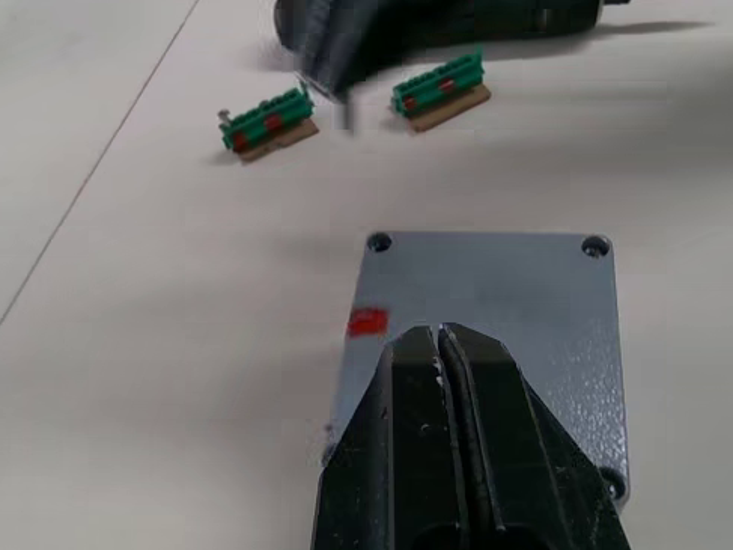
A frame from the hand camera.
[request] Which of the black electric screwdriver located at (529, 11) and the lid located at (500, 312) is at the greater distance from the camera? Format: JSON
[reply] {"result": "black electric screwdriver"}
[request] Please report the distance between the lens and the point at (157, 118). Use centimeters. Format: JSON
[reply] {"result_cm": 31.1}
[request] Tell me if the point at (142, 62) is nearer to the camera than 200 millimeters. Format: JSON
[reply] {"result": false}
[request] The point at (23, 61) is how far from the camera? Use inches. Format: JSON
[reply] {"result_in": 14.1}
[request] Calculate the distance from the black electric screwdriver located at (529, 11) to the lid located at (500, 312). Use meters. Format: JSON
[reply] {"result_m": 0.200}
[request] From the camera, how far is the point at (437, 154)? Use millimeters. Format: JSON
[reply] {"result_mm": 267}
